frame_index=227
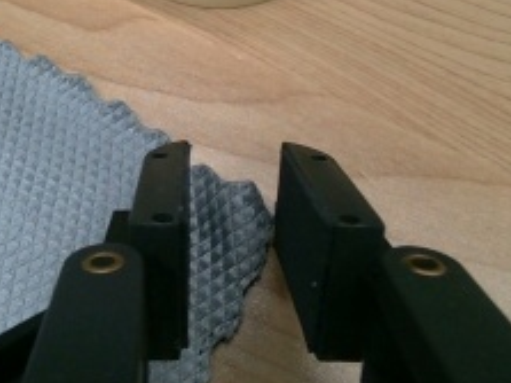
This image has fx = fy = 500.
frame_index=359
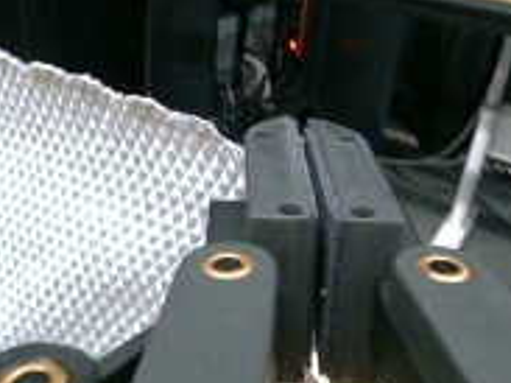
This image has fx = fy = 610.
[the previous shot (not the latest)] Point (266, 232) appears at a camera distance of 9.5 cm.
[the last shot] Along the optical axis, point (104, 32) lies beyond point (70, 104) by 140.8 cm.
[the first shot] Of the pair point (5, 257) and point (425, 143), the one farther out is point (425, 143).
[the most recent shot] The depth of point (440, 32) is 183.6 cm.
